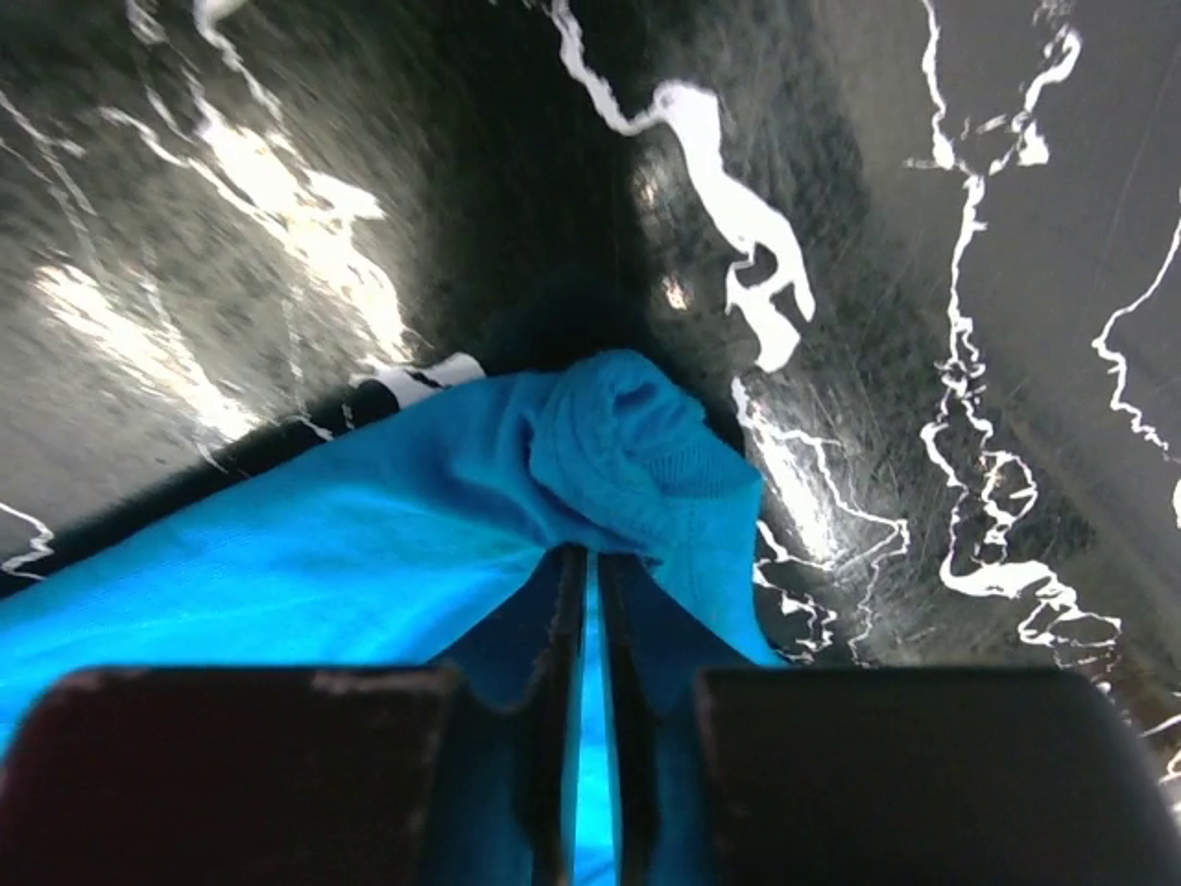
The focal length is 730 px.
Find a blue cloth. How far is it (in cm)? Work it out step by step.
Position in the image: (358, 554)
Edges: (54, 576), (759, 500)
Apparent size = sqrt((759 - 54)^2 + (576 - 500)^2) = 709 px
Real size ≈ 13.4 cm
Depth = focal length * real size / apparent size = 730 * 13.4 / 709 = 13.8 cm
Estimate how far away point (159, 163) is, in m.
0.09
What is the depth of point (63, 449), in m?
0.12
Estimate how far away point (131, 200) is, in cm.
9.3
